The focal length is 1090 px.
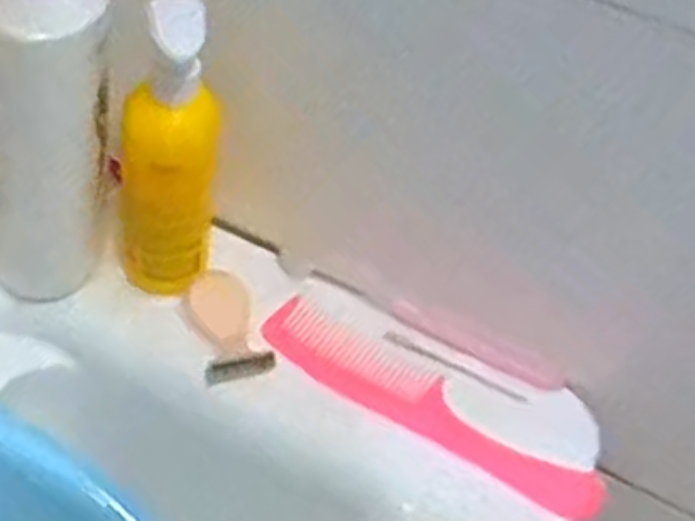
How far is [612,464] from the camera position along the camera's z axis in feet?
2.309

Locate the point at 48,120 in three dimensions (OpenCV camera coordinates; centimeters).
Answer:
(-16.1, -7.6, 57.0)

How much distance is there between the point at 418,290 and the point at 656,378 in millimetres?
144

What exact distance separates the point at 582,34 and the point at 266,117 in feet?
0.669

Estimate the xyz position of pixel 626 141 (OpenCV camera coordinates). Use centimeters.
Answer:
(13.9, -6.1, 57.7)

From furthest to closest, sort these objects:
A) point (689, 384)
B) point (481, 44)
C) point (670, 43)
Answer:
1. point (689, 384)
2. point (481, 44)
3. point (670, 43)

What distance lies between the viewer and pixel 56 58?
0.544 metres

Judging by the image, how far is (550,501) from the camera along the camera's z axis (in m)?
0.626

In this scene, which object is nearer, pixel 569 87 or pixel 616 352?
pixel 569 87

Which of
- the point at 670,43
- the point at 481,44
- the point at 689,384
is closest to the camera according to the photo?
the point at 670,43

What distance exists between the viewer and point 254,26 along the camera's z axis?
2.047 ft

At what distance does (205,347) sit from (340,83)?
0.176 m

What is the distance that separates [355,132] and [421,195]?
0.054m

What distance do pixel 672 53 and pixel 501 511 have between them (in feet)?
0.854

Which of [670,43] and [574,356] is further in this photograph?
[574,356]

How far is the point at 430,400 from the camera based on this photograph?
646 millimetres

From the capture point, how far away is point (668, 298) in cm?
63.4

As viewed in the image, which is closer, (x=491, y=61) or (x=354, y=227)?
(x=491, y=61)

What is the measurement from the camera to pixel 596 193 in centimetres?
61.0

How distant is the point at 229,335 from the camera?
2.154 ft

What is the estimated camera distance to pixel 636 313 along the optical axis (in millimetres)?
648

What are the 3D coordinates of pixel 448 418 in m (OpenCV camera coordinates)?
(0.057, 0.090, 0.641)

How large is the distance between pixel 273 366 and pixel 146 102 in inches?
6.91
